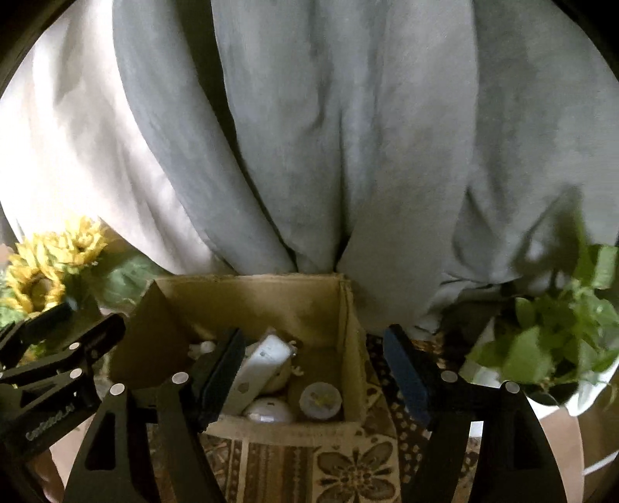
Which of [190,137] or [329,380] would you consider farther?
[329,380]

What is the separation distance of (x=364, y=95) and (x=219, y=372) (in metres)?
0.237

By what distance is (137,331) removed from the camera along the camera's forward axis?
200mm

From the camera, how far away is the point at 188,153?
0.145 m

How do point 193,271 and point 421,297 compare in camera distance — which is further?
point 193,271

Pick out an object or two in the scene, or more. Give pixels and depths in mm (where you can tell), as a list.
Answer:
- open cardboard box (251, 302): 260 mm
- white pot (583, 397)
- round pale jar (320, 398): 246 mm

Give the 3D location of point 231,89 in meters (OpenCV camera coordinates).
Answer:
(-0.060, -0.129, 0.132)

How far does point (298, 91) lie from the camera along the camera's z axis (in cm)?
13.6

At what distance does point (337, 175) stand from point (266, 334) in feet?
0.660

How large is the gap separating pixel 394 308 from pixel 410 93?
0.198 metres

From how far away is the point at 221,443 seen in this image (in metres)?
0.215

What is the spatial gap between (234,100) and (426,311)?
0.328 meters

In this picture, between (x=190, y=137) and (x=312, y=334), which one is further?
(x=312, y=334)

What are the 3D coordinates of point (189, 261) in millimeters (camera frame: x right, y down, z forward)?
(-169, -5, 296)

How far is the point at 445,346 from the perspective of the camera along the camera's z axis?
290 mm

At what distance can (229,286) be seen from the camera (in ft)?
0.805

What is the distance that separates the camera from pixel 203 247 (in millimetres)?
322

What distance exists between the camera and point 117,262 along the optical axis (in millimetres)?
223
